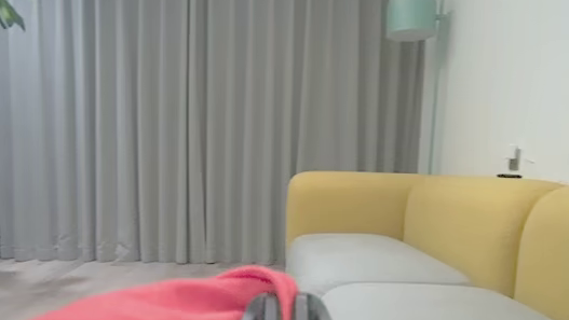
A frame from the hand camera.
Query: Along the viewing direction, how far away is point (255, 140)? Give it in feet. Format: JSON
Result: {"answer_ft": 12.0}
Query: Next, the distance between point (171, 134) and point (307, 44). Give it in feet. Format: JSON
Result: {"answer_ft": 3.5}
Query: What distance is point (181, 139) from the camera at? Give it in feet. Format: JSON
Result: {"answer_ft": 11.8}
